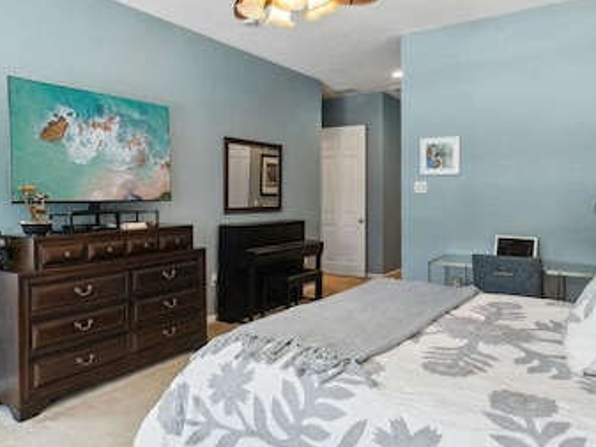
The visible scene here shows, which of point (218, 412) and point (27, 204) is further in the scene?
point (27, 204)

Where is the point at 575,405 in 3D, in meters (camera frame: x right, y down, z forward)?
(0.70, 0.46, 1.45)

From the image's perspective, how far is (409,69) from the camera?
462cm

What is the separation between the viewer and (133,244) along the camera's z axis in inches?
125

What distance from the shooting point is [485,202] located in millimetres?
4467

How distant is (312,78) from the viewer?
601 cm

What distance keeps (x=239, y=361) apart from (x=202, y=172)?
9.90ft

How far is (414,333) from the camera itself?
2.01 m

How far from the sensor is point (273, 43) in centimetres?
466

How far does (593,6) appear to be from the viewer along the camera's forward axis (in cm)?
393

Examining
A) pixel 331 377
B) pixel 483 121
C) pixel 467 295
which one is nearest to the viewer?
pixel 331 377

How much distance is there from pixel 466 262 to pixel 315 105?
2.75 meters

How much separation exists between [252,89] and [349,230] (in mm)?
3059

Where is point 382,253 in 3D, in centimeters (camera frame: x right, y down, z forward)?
(114, 40, 734)

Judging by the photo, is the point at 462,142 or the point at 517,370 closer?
the point at 517,370

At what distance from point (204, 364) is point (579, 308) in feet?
4.32

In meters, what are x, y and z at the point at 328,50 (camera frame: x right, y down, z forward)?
(0.27, -1.73, 4.94)

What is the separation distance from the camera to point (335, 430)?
4.69 ft

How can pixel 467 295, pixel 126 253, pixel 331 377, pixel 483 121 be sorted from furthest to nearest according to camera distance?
pixel 483 121 → pixel 126 253 → pixel 467 295 → pixel 331 377

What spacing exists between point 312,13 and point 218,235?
2.76 metres

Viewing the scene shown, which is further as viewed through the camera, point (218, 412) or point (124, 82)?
point (124, 82)

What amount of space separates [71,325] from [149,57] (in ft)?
7.12

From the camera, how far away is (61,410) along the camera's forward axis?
8.92ft
